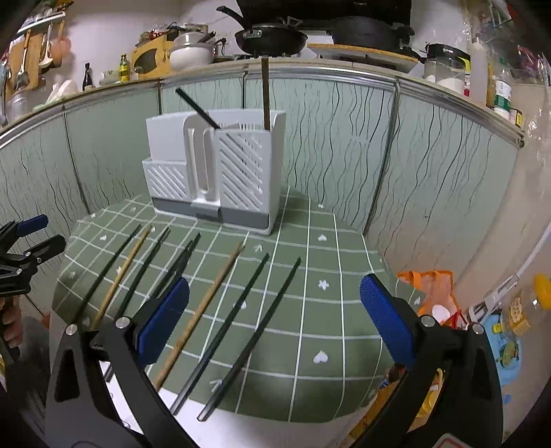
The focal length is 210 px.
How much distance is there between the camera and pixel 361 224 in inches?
24.90

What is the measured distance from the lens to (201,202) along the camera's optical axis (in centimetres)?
33.7

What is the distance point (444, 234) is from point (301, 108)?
0.577 m

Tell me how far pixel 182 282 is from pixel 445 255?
747 mm

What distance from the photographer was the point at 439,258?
0.533 metres

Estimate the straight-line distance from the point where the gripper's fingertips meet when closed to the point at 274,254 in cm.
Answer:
17.7

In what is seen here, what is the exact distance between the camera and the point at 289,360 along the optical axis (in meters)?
0.179

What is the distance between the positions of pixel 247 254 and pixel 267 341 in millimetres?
135

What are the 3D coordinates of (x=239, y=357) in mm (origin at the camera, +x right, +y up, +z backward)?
(-33, -137, -178)

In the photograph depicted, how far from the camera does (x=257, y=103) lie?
58.3cm

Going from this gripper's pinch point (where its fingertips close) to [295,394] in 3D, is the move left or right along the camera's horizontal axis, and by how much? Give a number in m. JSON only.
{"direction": "right", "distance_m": 0.019}

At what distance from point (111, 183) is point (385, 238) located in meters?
1.029

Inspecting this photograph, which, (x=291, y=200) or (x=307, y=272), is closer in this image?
(x=307, y=272)

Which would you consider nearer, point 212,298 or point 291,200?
point 212,298

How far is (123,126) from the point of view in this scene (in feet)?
2.059

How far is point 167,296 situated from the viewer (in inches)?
3.33

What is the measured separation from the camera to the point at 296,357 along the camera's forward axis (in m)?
0.182

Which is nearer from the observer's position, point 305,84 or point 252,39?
point 305,84

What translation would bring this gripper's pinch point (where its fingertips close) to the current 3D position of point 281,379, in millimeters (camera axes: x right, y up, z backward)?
(6, -116, -32)

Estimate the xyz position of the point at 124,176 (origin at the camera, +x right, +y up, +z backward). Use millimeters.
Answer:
(-624, 183, -713)

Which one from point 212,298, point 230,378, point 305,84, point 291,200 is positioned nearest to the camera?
point 230,378

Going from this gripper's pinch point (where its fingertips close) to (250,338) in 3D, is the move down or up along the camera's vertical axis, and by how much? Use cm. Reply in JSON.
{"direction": "down", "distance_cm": 8.8}

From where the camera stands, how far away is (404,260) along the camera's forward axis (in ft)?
1.972

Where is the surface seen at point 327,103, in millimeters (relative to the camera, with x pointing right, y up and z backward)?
(147, 317, -497)

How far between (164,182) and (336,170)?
46.1 cm

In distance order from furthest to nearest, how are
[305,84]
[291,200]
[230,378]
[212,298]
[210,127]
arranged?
[305,84], [291,200], [210,127], [212,298], [230,378]

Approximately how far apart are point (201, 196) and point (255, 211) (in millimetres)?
98
